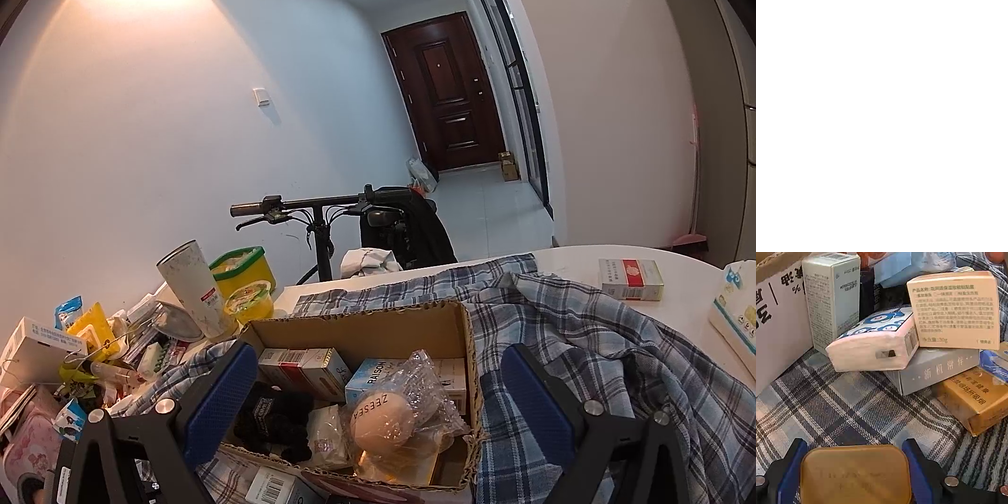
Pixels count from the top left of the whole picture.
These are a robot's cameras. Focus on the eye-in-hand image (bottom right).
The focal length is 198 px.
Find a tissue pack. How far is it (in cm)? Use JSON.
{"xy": [874, 348], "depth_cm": 10.6}
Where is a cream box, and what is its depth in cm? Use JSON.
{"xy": [954, 308], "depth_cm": 9.0}
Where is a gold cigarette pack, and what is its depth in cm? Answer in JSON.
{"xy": [993, 395], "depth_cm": 9.5}
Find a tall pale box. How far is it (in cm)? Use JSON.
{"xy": [829, 296], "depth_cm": 11.0}
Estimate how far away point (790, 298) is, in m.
0.117
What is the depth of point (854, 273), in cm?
10.9
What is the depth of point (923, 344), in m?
0.113
